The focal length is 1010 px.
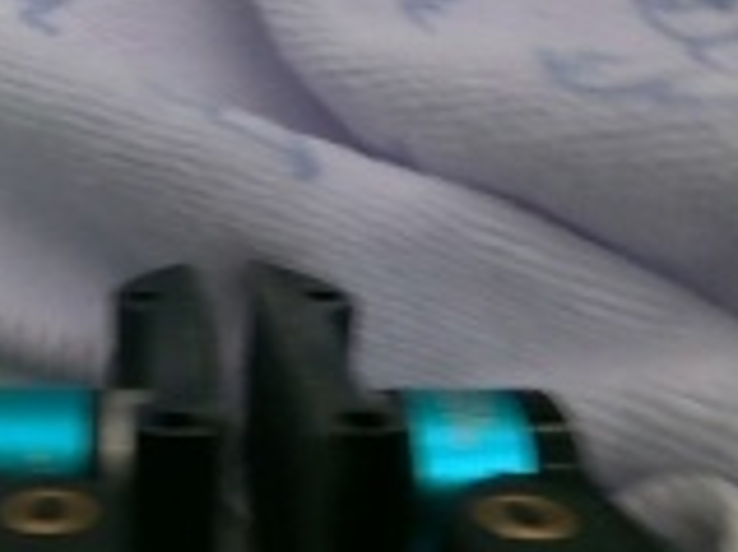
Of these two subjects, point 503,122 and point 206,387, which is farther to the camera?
point 503,122

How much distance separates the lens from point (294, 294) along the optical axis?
9.9 cm

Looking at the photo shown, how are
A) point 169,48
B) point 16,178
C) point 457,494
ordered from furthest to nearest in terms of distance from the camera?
point 169,48 → point 16,178 → point 457,494

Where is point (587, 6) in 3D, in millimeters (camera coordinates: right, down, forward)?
(27, -35, 142)

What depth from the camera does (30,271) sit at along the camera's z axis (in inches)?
3.91

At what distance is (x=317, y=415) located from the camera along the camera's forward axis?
3.17 inches

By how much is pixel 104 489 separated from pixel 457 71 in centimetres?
6.8

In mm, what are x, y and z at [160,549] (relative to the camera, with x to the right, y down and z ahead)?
(-16, 21, 77)

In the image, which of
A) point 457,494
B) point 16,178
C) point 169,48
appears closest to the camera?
point 457,494

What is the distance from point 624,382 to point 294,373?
0.04m

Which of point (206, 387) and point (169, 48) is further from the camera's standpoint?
point (169, 48)

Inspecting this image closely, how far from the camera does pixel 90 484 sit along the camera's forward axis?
2.77 inches

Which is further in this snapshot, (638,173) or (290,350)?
(638,173)

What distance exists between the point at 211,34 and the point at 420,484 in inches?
2.70

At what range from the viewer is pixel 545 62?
12.6cm

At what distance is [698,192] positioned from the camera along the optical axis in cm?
11.9

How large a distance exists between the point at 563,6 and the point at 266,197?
0.06 m

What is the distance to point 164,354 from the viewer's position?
86 millimetres

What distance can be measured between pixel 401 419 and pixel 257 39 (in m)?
0.06

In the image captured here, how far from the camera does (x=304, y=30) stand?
0.402ft

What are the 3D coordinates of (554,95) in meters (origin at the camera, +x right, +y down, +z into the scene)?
(0.019, -0.020, 0.119)

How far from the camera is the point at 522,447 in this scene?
0.08 meters

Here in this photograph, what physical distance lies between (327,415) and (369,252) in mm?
32
